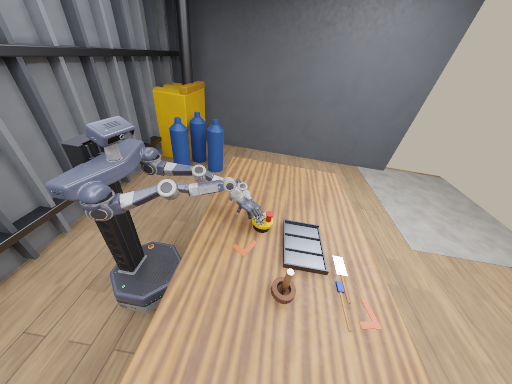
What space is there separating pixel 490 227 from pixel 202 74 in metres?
5.44

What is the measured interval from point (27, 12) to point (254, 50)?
2695 millimetres

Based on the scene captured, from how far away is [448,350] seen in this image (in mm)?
1570

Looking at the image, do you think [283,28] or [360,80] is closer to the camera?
[283,28]

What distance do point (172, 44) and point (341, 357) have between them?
14.497 ft

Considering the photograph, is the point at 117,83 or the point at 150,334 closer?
the point at 150,334

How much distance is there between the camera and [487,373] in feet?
4.85

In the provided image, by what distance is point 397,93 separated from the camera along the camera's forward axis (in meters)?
3.38

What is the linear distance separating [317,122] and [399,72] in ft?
4.78

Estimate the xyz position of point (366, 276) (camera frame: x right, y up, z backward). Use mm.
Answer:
(602, -460, -1048)

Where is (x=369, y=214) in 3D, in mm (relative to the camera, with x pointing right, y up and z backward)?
(1715, -340, -2906)

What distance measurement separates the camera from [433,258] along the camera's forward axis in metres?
2.36

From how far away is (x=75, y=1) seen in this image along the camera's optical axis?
1.65 m

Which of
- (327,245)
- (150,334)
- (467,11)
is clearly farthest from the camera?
(467,11)

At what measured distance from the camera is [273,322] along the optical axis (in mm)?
811

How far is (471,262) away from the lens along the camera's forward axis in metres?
2.38

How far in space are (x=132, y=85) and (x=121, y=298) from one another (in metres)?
2.56

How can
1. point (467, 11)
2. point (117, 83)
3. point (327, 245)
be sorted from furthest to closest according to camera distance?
1. point (467, 11)
2. point (117, 83)
3. point (327, 245)

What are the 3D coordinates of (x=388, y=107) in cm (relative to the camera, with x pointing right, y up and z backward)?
(242.4, 154.6, -351.9)

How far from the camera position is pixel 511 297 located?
205.0 centimetres

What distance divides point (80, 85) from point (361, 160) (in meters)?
4.62

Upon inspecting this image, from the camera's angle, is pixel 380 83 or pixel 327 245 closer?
pixel 327 245

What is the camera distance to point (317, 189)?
169.5 centimetres
